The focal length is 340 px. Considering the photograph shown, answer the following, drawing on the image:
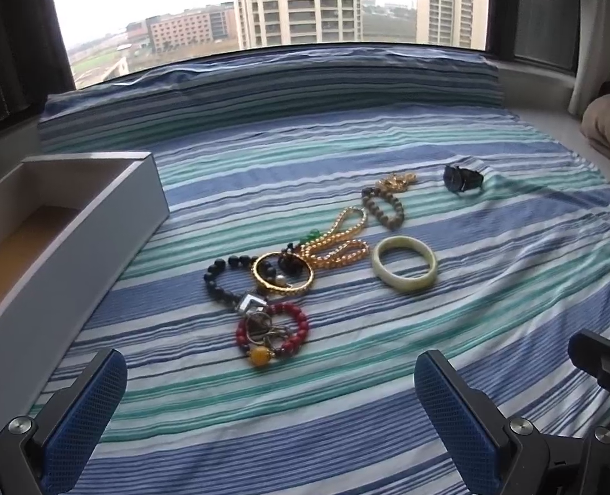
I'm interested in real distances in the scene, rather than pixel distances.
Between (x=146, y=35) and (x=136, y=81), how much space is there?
0.581ft

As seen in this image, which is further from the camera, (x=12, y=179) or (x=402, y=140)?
(x=402, y=140)

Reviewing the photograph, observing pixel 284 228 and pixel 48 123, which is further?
pixel 48 123

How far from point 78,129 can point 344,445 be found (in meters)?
0.769

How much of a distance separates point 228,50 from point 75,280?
724 mm

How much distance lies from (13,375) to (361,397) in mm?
328

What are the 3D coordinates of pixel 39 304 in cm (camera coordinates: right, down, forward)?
(-25.4, 5.5, 25.5)

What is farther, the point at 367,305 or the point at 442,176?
the point at 442,176

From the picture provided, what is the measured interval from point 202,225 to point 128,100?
0.406m

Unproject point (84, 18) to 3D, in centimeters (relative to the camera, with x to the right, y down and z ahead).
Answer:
(-52.8, -58.6, 58.3)

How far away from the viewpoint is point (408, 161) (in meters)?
0.570

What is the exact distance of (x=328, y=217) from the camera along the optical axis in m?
0.456

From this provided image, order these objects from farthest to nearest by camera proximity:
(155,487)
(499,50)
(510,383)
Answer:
(499,50) > (510,383) > (155,487)

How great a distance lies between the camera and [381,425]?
0.833 ft

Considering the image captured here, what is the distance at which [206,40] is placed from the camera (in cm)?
74.0

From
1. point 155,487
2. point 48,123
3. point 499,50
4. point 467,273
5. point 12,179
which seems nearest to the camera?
point 155,487

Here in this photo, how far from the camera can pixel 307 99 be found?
73.0cm

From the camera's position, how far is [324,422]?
25.7 centimetres

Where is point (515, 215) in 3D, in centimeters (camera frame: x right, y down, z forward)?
(32.7, -5.1, 46.0)

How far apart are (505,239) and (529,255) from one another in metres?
0.046

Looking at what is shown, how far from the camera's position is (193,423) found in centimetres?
25.3

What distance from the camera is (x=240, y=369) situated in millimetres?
296

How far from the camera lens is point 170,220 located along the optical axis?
1.515 ft
